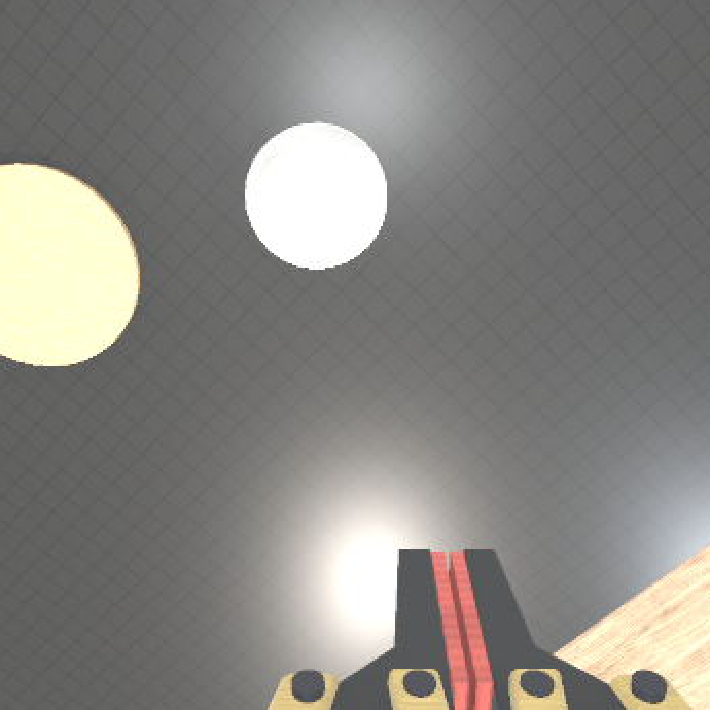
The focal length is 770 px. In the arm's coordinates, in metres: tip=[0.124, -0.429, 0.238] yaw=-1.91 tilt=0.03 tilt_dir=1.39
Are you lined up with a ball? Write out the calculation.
Ball: pixel (315, 196)
Where the gripper would land: (405, 275)
Offset right in the picture ≈ -0.036 m
Offset up in the picture ≈ 0.044 m
Picture right, in the arm's axes = (cos(yaw), sin(yaw)) = (cos(-1.91), sin(-1.91)) = (-0.333, -0.943)
Picture up, in the arm's axes = (-sin(yaw), cos(yaw)) = (0.943, -0.333)
Move = offset right × picture right + offset up × picture up = -0.036 × (-0.333, -0.943) + 0.044 × (0.943, -0.333) = (0.053, 0.019) m
Target = tip + move = (0.124, -0.429) + (0.053, 0.019) = (0.177, -0.410) m
Length of the move = √(0.053² + 0.019²) = 0.056 m
Lined up (within 0.02 m)? 0.056 ≥ 0.02, so no
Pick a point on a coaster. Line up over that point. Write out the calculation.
Coaster: pixel (36, 264)
Where the gripper would land: (405, 275)
Offset right in the picture ≈ -0.167 m
Offset up in the picture ≈ 0.006 m
Picture right, in the arm's axes = (cos(yaw), sin(yaw)) = (cos(-1.91), sin(-1.91)) = (-0.333, -0.943)
Picture up, in the arm's axes = (-sin(yaw), cos(yaw)) = (0.943, -0.333)
Move = offset right × picture right + offset up × picture up = -0.167 × (-0.333, -0.943) + 0.006 × (0.943, -0.333) = (0.061, 0.155) m
Target = tip + move = (0.124, -0.429) + (0.061, 0.155) = (0.185, -0.274) m
Length of the move = √(0.061² + 0.155²) = 0.167 m
Already lined up (within 0.02 m)? 0.167 ≥ 0.02, so no
